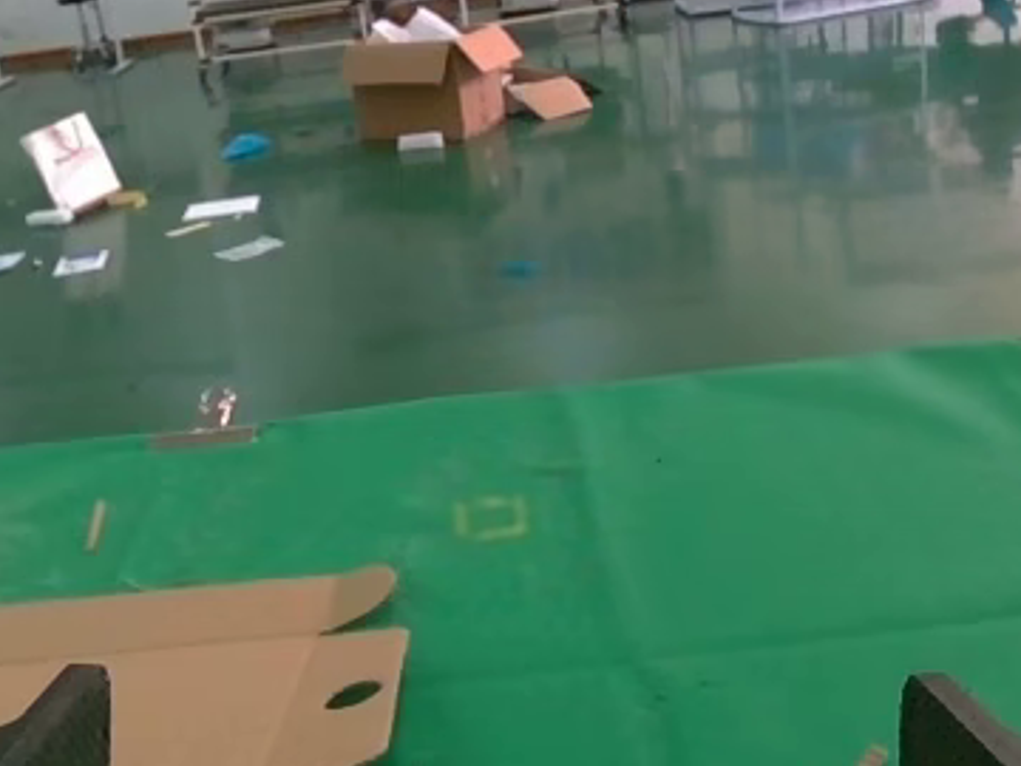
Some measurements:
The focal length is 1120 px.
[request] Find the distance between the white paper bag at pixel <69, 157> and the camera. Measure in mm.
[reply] About 3958 millimeters.
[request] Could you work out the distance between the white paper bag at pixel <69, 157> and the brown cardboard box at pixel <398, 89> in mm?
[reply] Approximately 1255 millimeters.
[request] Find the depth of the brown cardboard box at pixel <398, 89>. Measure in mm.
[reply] The camera is 4346 millimeters from the brown cardboard box at pixel <398, 89>.
